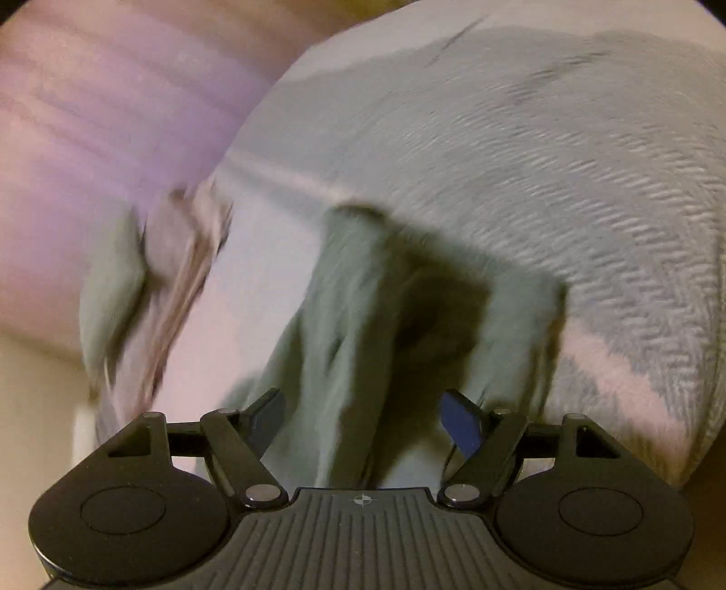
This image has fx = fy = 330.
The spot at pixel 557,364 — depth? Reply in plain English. I'd say 18.0cm.
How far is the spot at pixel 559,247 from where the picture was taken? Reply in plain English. 19.9cm from the camera.
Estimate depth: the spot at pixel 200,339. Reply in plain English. About 68.8cm from the camera.
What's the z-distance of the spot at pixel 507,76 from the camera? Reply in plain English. It's 27.3cm away.
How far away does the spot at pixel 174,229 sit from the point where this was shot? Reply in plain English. Roughly 82.9cm.
